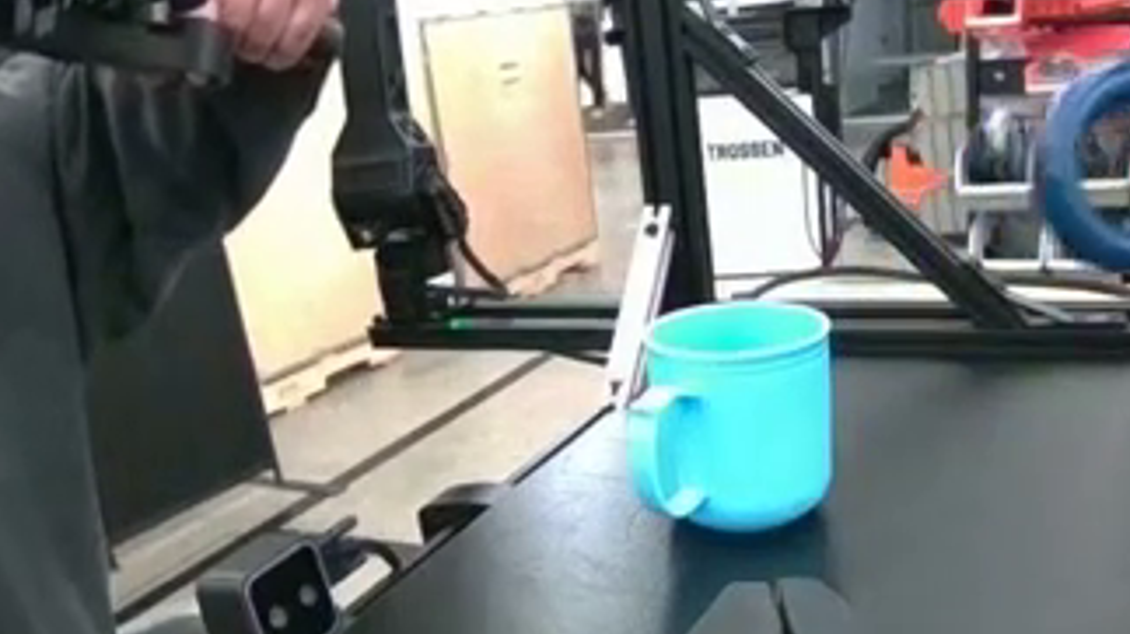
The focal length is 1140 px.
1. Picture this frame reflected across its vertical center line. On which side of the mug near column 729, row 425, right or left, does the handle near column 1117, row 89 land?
left
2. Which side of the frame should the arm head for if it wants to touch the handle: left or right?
right
